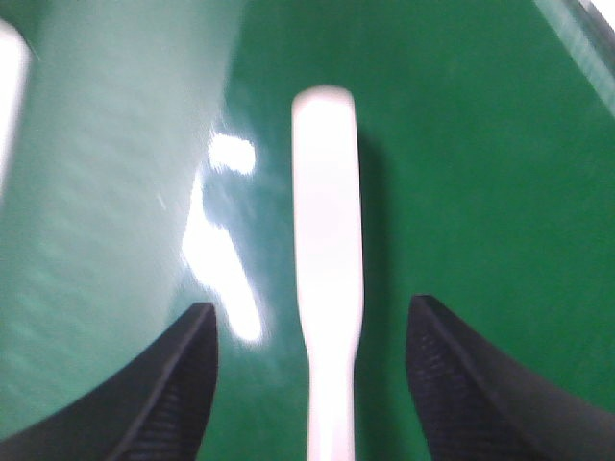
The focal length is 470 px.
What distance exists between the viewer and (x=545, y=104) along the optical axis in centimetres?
32.9

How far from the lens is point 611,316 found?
11.59 inches

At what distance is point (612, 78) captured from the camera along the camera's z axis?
328 millimetres

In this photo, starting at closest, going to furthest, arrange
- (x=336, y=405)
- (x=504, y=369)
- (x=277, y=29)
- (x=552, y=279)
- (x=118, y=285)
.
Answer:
(x=504, y=369), (x=336, y=405), (x=552, y=279), (x=118, y=285), (x=277, y=29)

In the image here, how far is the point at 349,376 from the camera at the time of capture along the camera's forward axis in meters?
0.248

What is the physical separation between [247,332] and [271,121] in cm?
15.3

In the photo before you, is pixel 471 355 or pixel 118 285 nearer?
pixel 471 355

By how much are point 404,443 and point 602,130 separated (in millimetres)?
243

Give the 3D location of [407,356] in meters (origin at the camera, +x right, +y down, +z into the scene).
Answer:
(0.025, 0.036, 0.120)

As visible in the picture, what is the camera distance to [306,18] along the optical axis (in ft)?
1.199

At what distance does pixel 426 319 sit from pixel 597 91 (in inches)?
11.68

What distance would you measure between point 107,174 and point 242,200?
10.8 centimetres

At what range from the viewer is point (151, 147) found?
0.360 metres

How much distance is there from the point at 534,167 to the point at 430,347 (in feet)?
0.856

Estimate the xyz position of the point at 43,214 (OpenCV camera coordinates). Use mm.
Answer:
(-198, 0, 360)

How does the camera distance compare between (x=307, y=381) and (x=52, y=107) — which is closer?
(x=307, y=381)

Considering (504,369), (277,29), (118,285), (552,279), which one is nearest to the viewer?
(504,369)

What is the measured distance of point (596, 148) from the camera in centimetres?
31.8

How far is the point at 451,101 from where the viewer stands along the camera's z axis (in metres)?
0.338

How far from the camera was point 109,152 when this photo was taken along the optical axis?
1.194ft

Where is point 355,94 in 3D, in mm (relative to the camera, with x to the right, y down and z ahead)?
(35, -88, 348)

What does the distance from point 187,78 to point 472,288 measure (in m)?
0.259

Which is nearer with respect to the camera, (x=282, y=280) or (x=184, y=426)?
(x=184, y=426)
